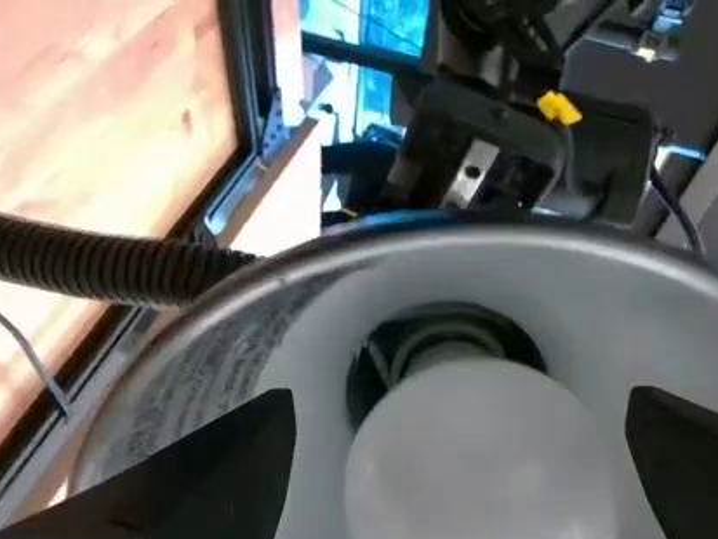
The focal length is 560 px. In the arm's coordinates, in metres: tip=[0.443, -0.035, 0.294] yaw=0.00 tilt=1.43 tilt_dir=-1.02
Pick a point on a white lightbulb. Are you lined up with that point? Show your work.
White lightbulb: pixel (480, 510)
Spot straight below the gripper: left of the image
Error right in the image ≈ -0.018 m (measured parallel to the ground, though from here the point appears right of the landing spot)
Error up in the image ≈ -0.010 m
Image right, in the arm's axes = (cos(yaw), sin(yaw)) = (cos(0.00), sin(0.00)) = (1.000, 0.000)
Image up, in the arm's axes = (-sin(yaw), cos(yaw)) = (0.000, 1.000)
Move = error right * image right + error up * image up = -0.018 * (1.000, 0.000) + (-0.010) * (0.000, 1.000) = (-0.018, -0.010) m
Target = tip + move = (0.443, -0.035) + (-0.018, -0.010) = (0.425, -0.045) m
Length of the move = sqrt((-0.018)^2 + (-0.010)^2) = 0.021 m
Lined up (within 0.02 m)? 0.021 >= 0.02, so no
